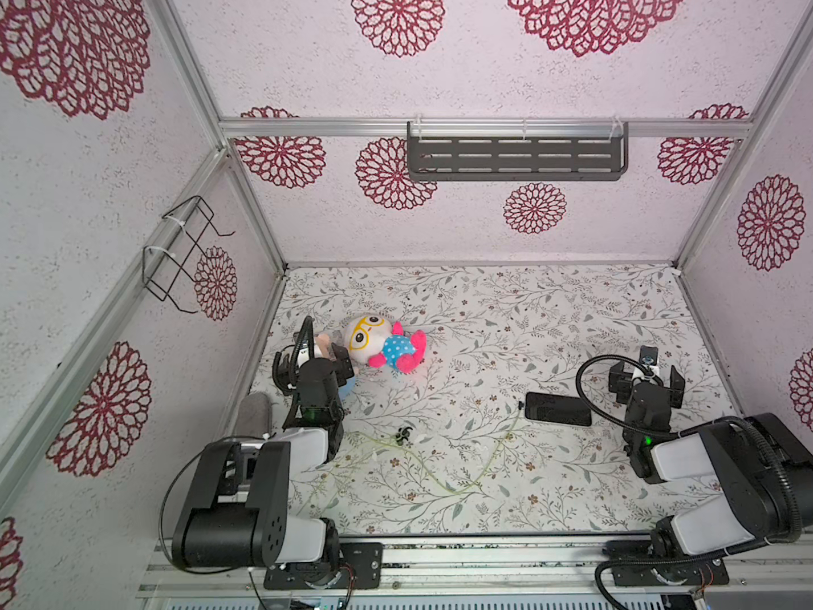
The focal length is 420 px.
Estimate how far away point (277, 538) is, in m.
0.46
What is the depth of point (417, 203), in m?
1.13
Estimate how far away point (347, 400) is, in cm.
96.3
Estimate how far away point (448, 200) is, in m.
1.12
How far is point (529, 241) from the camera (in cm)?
123.4
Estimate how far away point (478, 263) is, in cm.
125.8
